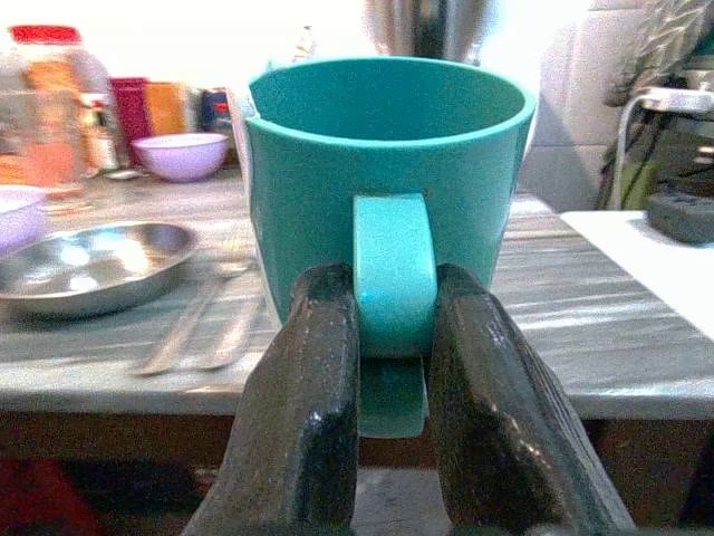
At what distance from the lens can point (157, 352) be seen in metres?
0.295

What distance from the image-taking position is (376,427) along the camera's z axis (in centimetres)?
9.5

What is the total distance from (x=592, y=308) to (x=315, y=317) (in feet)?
1.028

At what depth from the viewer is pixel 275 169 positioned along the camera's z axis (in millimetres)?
97

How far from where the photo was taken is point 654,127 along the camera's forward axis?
26.10 inches

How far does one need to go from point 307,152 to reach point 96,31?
1.002 m

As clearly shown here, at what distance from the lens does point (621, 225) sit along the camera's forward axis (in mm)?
508

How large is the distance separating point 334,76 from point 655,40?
0.735 meters

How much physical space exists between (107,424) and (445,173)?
27.1 centimetres

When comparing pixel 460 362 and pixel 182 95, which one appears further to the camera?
pixel 182 95

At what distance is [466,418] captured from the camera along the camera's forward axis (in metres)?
0.062

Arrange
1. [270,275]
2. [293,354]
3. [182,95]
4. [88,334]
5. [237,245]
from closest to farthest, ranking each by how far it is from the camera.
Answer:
[293,354] → [270,275] → [88,334] → [237,245] → [182,95]

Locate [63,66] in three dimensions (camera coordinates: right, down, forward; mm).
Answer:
(-516, -344, 796)

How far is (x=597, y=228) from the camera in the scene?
50.0 cm

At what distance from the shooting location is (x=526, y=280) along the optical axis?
37.3 cm

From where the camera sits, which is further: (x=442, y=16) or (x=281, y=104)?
(x=442, y=16)

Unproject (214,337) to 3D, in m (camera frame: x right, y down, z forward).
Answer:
(-0.096, 0.051, 0.308)

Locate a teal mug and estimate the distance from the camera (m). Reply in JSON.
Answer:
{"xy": [385, 179], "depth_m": 0.091}
